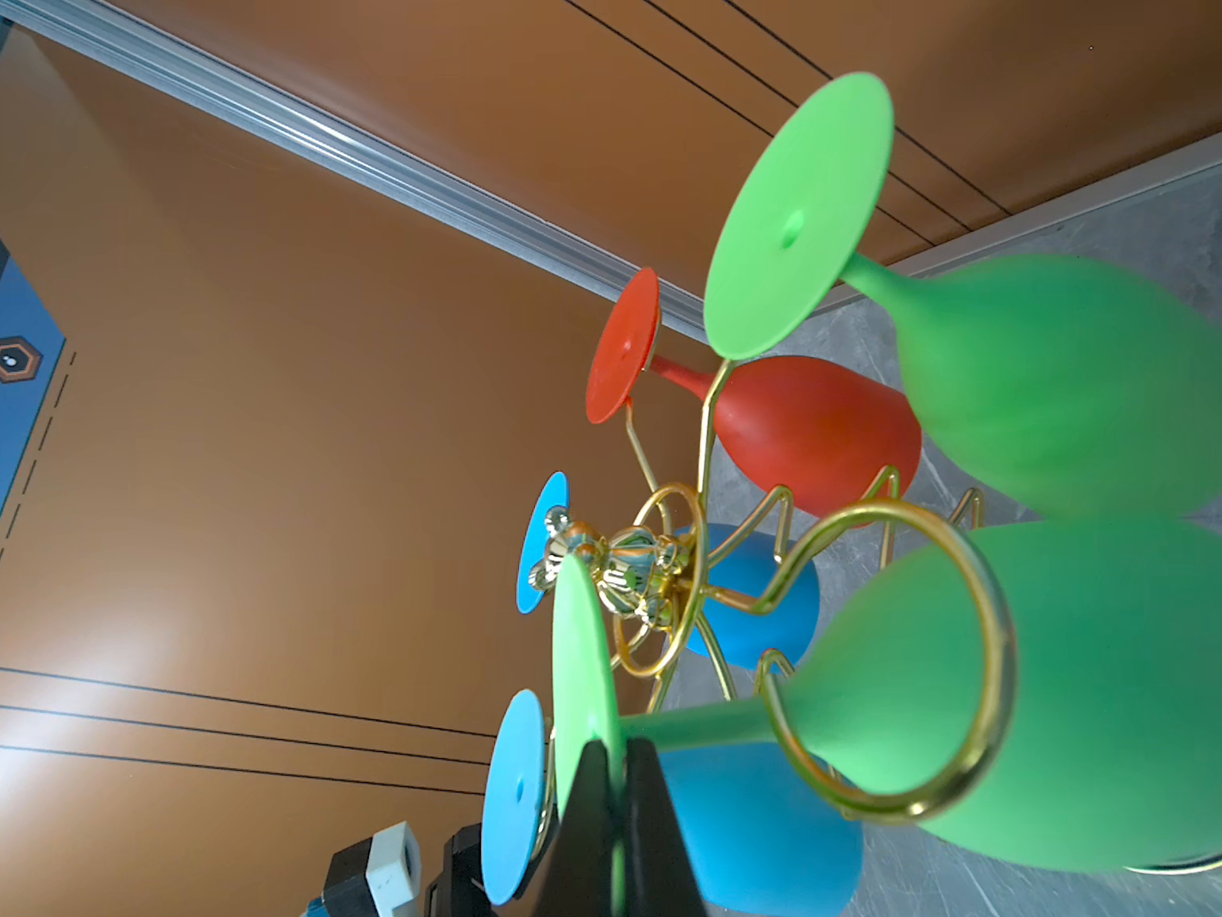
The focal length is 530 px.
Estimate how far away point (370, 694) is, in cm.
67.6
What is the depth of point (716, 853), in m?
0.240
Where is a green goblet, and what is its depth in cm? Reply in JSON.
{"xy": [1077, 388], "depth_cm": 15.8}
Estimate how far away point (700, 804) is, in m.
0.244
